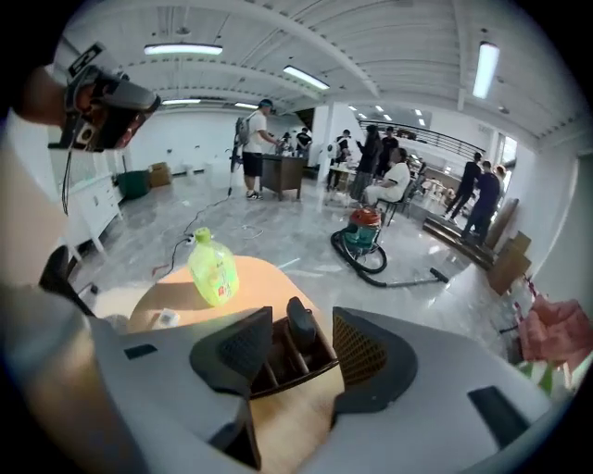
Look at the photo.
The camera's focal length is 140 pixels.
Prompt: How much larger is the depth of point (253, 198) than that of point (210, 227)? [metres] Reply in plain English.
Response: Around 0.93 m, I think.

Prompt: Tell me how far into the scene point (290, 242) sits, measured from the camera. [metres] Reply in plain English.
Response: That's 1.40 m.

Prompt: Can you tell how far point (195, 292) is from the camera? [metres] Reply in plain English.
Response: 0.33 m from the camera.

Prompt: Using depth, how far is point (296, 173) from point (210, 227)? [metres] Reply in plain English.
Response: The distance is about 1.62 m.

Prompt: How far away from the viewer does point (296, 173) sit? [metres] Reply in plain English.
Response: I'd estimate 2.29 m.

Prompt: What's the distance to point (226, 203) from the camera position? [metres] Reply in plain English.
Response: About 2.11 m.

